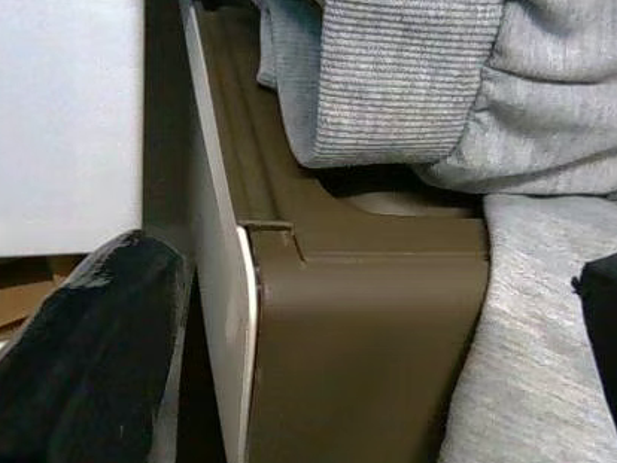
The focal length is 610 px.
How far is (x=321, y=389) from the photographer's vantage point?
161 millimetres

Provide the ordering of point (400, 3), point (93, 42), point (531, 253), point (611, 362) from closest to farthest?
point (611, 362), point (400, 3), point (531, 253), point (93, 42)

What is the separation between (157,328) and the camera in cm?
8.6

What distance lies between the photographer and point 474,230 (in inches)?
7.13

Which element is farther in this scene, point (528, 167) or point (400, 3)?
point (528, 167)

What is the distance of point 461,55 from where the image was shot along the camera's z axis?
5.99 inches

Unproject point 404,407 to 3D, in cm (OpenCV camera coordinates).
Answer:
(2.8, 5.1, 16.9)

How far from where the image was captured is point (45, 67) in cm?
23.7

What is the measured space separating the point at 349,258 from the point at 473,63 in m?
0.062

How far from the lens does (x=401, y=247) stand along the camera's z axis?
0.172 m

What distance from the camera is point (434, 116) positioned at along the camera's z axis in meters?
0.161

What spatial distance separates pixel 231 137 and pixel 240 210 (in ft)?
0.119

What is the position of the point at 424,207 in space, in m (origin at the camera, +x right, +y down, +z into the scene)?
(0.038, -0.007, 0.195)

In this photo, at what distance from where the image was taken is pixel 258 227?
168 mm

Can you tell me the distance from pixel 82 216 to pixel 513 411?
0.721 feet

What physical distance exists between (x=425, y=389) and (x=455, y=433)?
0.054 ft

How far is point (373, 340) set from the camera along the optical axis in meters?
0.159

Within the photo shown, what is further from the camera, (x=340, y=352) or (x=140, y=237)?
(x=340, y=352)

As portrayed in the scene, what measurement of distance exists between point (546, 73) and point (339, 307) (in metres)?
0.082

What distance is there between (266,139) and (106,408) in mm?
144

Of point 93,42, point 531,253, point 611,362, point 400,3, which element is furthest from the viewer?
point 93,42

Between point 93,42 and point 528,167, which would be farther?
point 93,42

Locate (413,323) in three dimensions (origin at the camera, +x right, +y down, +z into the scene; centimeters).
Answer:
(2.9, 2.6, 16.1)
